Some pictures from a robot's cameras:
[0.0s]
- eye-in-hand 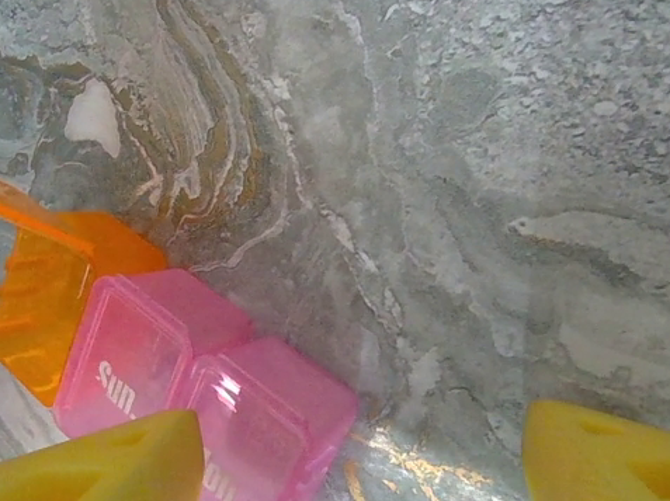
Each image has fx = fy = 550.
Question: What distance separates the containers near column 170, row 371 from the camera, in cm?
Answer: 10.3 cm.

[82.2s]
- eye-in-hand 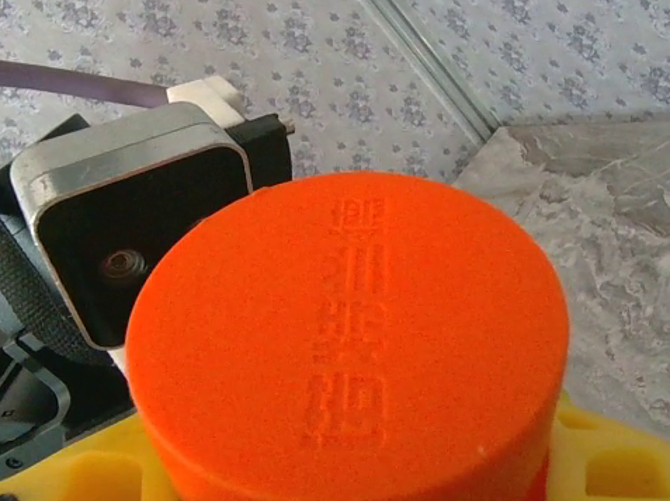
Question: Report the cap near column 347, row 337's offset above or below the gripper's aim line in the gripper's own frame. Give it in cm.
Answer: Up 3.5 cm.

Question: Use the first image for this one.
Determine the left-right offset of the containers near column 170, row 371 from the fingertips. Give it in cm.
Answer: Left 3.6 cm.

